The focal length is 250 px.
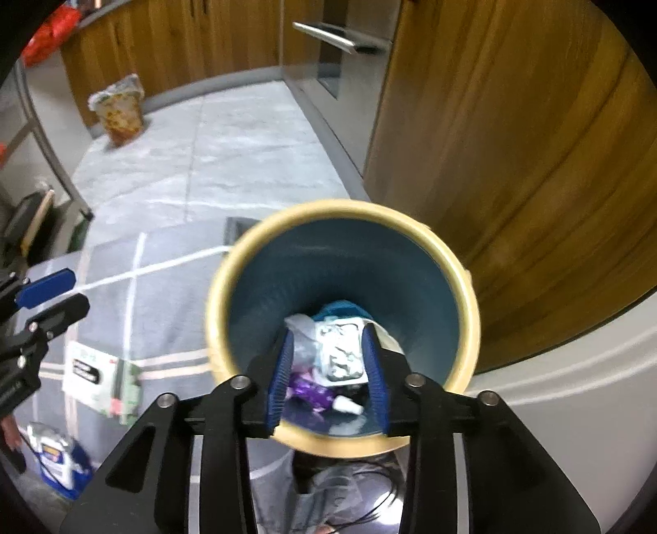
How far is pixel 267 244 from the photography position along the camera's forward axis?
268 mm

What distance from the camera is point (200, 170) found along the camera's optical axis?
0.69 meters

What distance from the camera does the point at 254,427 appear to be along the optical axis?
2.46 inches

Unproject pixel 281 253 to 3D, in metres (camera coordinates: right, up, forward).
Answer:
(-0.056, 0.020, 0.291)

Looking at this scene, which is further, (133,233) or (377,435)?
(133,233)

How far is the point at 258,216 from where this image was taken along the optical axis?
0.61m

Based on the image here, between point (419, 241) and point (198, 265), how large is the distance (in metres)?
0.26

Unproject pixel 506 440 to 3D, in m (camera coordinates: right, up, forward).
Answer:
(0.052, -0.050, 0.048)

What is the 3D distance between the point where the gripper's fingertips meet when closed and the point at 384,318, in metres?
0.29

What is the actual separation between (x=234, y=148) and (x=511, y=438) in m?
0.93

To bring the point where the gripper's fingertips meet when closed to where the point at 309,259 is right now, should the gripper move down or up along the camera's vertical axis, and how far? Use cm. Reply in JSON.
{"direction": "up", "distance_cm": 5.2}

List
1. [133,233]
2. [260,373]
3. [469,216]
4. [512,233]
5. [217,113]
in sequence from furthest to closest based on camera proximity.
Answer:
[217,113] > [133,233] > [469,216] > [512,233] > [260,373]

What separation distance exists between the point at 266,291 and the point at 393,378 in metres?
0.25

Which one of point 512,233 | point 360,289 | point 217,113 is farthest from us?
point 217,113

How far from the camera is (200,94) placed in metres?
1.00

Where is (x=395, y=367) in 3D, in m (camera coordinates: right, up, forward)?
(0.024, -0.036, 0.086)

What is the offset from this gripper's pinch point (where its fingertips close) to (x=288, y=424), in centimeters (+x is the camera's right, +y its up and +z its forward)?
(-3.3, -8.3, 3.9)

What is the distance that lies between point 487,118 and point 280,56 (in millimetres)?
1325

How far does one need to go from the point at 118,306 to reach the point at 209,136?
2.660 ft

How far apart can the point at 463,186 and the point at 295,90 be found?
3.324ft

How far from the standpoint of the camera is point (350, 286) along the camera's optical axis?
1.307 feet

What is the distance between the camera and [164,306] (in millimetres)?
239

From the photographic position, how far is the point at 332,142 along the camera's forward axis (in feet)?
2.21

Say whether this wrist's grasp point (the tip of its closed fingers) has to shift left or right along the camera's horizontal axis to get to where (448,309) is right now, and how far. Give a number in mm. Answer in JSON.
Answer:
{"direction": "right", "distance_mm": 128}

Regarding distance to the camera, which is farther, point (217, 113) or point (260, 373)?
point (217, 113)

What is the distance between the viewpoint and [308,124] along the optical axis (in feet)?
2.78

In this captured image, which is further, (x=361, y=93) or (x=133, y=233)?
(x=133, y=233)
